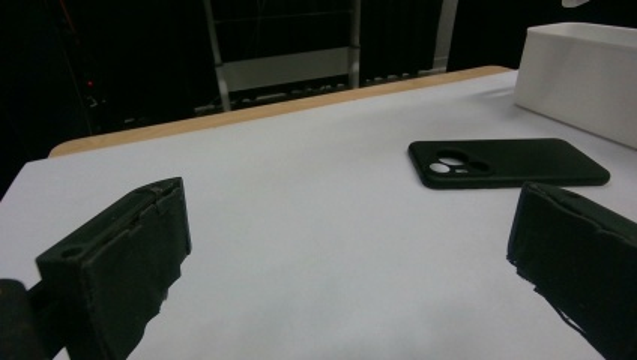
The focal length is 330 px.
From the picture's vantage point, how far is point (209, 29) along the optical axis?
149.1 cm

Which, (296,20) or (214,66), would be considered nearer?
(214,66)

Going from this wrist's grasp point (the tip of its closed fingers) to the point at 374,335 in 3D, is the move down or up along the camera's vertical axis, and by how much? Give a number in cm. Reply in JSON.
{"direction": "down", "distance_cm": 7.6}

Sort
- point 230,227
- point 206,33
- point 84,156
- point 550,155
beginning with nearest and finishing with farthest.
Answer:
1. point 230,227
2. point 550,155
3. point 84,156
4. point 206,33

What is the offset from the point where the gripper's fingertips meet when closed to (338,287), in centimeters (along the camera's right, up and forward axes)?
(0.3, -5.9, 8.9)

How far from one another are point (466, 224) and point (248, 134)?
25.9cm

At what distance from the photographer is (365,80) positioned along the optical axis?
99.37 inches

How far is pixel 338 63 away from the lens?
6.159 ft

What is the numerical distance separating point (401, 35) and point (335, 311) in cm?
262.5

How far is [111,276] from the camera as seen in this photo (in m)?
0.061

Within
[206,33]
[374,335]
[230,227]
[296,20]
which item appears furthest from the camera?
[296,20]

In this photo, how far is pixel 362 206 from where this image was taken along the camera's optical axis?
0.885 ft

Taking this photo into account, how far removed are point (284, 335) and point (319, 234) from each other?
0.081 m

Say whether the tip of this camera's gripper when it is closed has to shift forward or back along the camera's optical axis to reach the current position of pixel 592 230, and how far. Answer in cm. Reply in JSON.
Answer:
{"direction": "back", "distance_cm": 4.6}

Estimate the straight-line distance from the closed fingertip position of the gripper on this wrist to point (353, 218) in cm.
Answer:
14.7

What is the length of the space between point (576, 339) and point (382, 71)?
101.59 inches

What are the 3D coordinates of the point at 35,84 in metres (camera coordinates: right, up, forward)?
(-0.928, 0.315, 1.061)

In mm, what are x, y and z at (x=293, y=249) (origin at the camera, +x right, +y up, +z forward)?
(-18, -49, 231)

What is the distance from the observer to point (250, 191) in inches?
11.50

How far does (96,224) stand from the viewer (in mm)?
66

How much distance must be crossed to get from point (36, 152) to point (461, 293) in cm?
146.1

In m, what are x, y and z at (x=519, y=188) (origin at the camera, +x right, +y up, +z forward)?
(0.176, -0.007, 0.285)

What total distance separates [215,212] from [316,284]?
4.41 inches

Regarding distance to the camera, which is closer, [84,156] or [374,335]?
[374,335]

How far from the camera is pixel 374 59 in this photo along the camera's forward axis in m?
2.467

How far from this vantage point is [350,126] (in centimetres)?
40.2

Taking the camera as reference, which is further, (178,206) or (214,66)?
(214,66)
